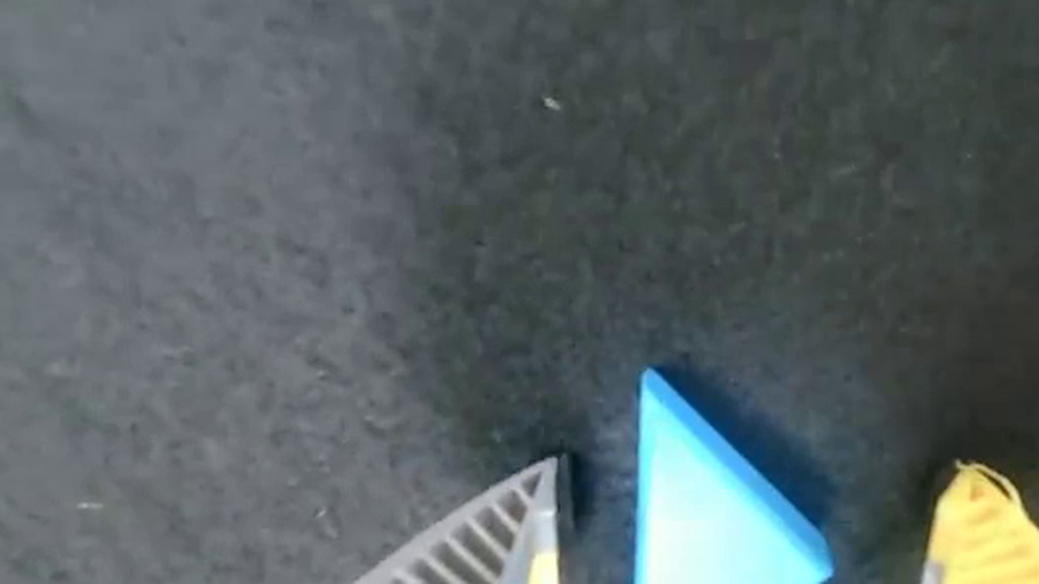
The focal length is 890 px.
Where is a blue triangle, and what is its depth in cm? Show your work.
Position in the image: (700, 553)
Edges: (635, 538), (829, 545)
Span in the image = √((829 − 635)² + (545 − 538)²) = 194 px
Real span ≈ 2.5 cm
Distance = focal length × real span ÷ span in the image = 890 × 2.5 ÷ 194 = 11.5 cm
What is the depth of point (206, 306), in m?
0.10
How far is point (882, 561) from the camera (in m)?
0.12
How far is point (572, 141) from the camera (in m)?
0.09
